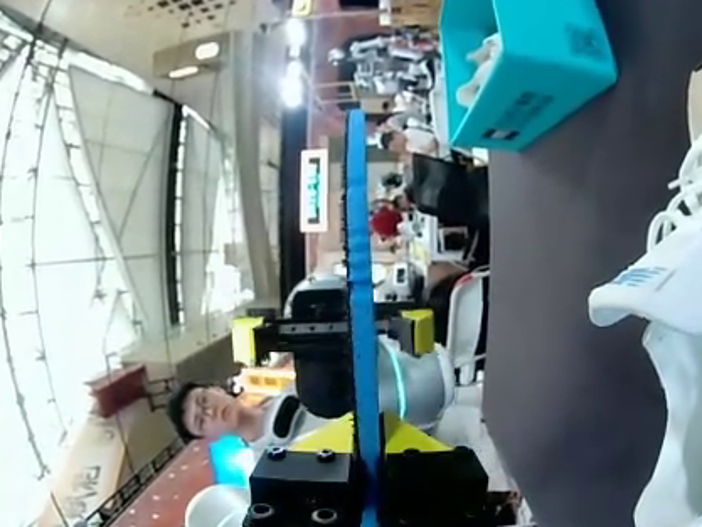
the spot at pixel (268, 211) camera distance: 732.7 centimetres
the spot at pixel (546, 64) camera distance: 27.9 centimetres
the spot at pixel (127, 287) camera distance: 496.2 centimetres
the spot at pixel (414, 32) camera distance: 404.8 centimetres
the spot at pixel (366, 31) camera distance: 528.1 centimetres
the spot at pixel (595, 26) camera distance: 25.8 centimetres
